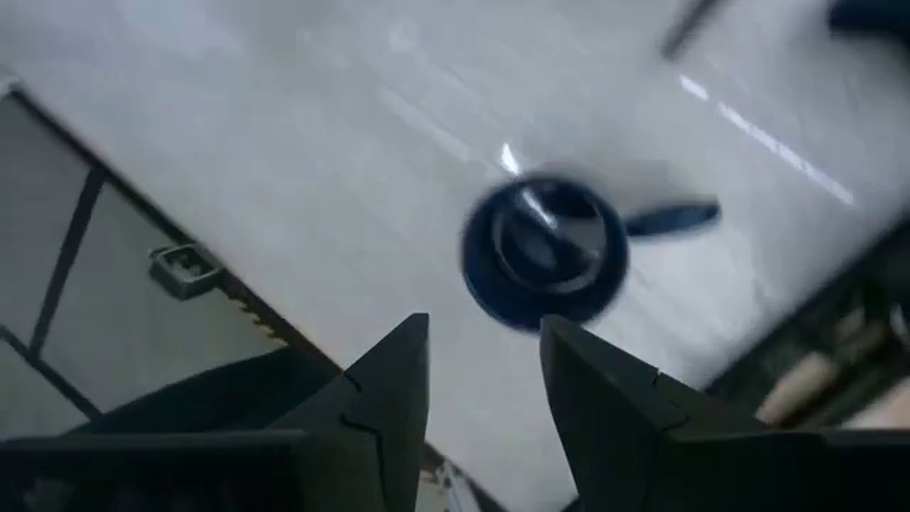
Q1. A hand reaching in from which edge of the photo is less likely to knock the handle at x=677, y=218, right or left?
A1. Left

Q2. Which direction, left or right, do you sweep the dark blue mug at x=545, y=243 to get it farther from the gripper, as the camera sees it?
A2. Right

